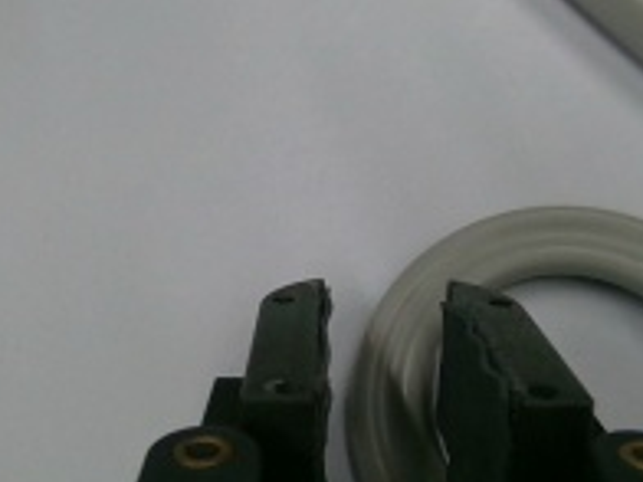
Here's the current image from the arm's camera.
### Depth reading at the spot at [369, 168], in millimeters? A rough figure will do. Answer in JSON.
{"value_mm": 137}

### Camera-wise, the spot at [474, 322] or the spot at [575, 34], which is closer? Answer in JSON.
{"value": "spot at [474, 322]"}

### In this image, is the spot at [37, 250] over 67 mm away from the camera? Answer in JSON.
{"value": true}

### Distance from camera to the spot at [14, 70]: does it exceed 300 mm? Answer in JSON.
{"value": false}

